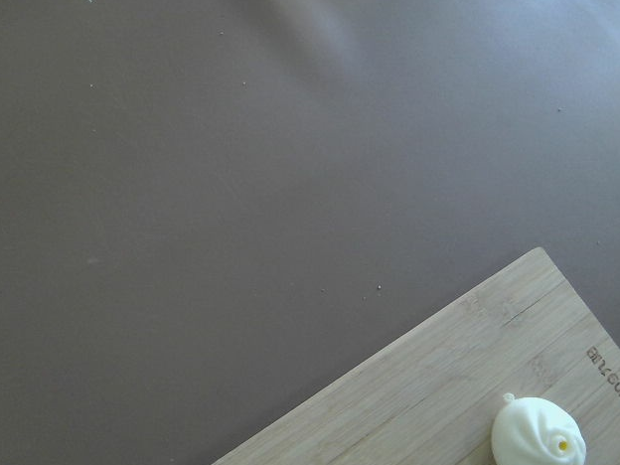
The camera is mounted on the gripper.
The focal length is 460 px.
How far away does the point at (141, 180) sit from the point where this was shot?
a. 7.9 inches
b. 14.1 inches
b
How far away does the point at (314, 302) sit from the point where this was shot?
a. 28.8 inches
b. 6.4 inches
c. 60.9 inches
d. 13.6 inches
d
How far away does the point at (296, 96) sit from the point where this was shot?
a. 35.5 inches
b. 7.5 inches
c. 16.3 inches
c
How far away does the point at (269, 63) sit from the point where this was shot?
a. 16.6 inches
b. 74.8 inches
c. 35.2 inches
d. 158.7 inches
a
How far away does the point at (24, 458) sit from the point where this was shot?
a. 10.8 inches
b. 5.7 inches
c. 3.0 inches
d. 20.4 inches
a
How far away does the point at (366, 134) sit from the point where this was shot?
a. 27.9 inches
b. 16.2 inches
b
